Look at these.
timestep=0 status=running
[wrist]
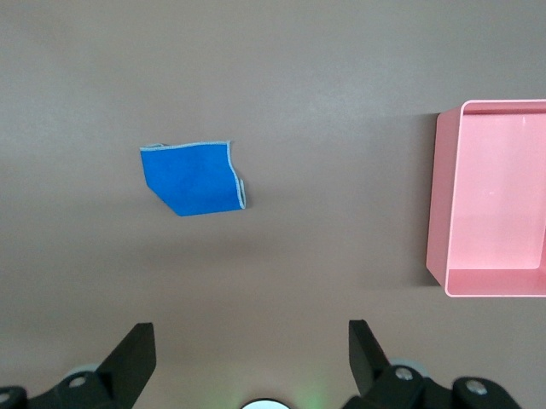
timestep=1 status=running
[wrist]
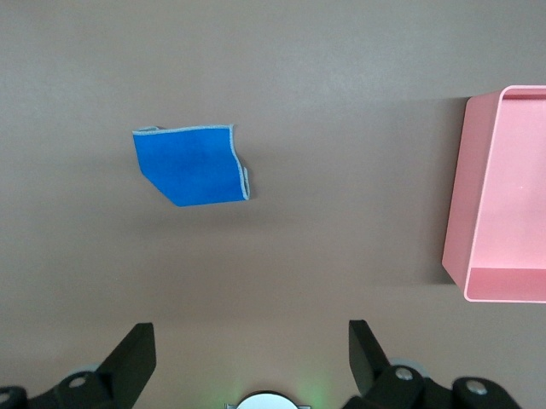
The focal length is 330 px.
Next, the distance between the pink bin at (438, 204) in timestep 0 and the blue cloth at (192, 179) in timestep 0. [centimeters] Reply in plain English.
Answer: I get 44.8 cm.
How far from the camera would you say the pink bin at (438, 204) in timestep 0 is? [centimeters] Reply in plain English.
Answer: Somewhere near 58.5 cm.
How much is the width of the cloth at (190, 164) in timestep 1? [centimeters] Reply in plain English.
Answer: Just about 17.2 cm.
